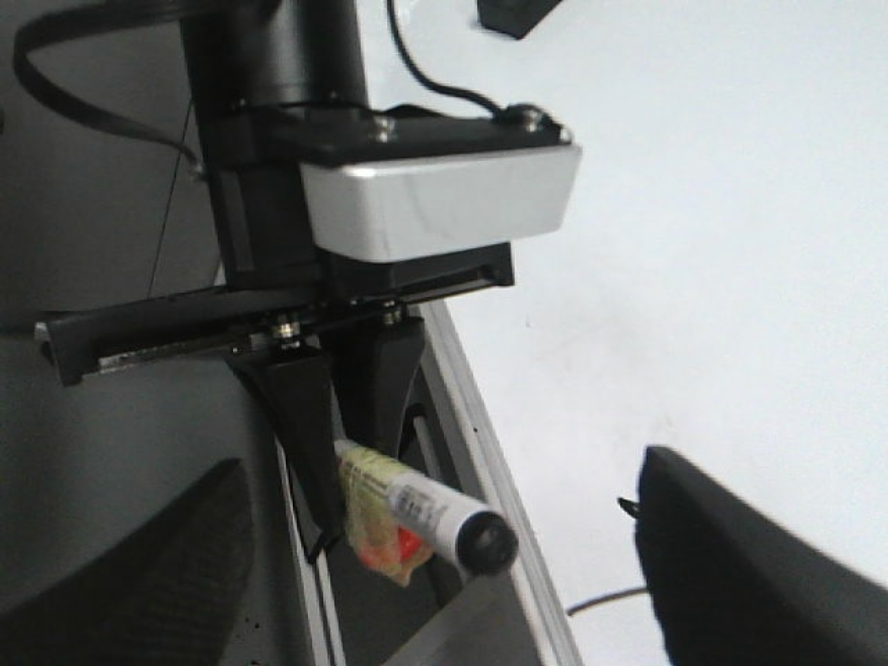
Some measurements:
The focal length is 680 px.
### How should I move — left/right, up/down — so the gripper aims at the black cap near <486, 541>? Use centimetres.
0.9 cm to the right; 4.0 cm down.

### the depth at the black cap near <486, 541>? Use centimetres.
16.9 cm.

